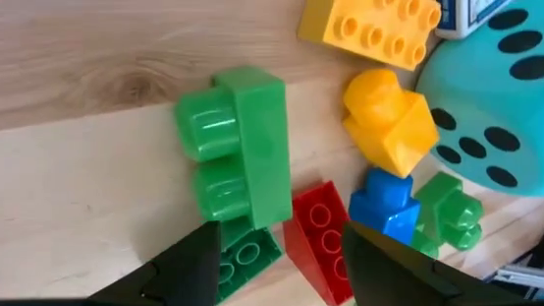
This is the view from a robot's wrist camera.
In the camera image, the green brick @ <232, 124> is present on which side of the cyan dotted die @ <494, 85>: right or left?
left
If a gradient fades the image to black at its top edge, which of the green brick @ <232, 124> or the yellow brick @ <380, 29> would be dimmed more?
the yellow brick
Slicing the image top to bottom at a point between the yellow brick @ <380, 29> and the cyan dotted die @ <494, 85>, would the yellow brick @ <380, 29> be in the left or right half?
left
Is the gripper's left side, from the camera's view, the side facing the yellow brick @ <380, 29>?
no
